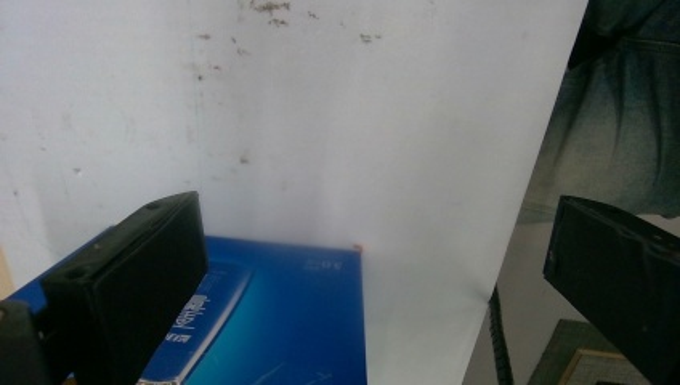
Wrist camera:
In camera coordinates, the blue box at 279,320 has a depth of 24.8 centimeters.
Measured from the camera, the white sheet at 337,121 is 29.6 centimeters away.
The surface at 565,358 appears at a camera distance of 136.3 centimeters.
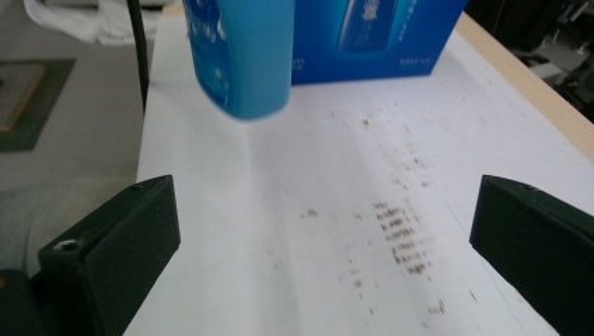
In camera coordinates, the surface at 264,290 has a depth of 24.2 centimeters.
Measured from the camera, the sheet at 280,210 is 28.7 centimeters away.
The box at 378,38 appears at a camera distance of 37.1 centimeters.
